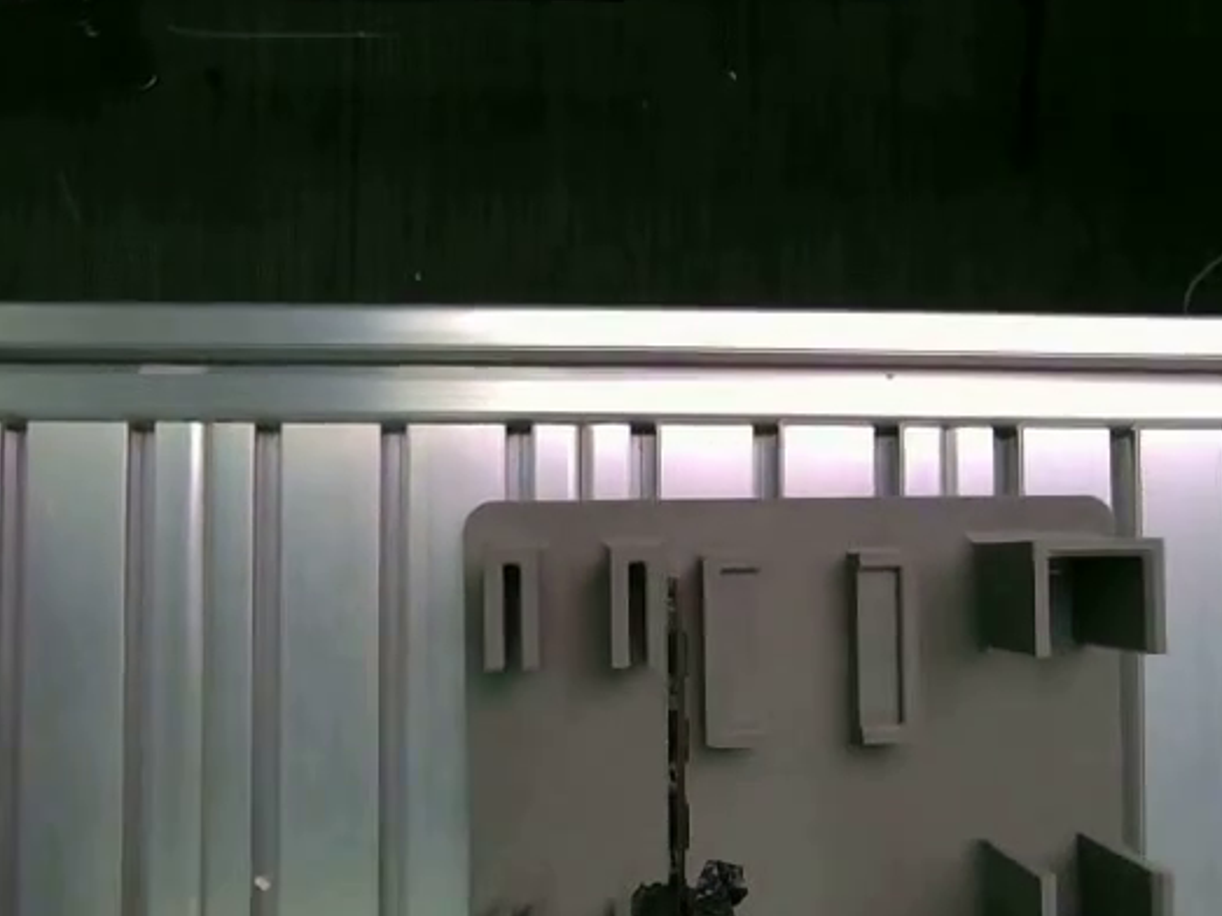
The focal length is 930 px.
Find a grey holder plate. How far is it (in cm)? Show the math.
Pixel: (912, 716)
Edge pixels: (470, 782), (1127, 776)
Apparent size = √((1127 - 470)² + (782 - 776)²) = 657 px
Actual size ≈ 20.8 cm
Depth = focal length × actual size / apparent size = 930 × 20.8 / 657 = 29.4 cm
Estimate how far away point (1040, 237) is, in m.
1.139
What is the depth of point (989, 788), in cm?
29.1
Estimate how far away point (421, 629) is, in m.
0.290
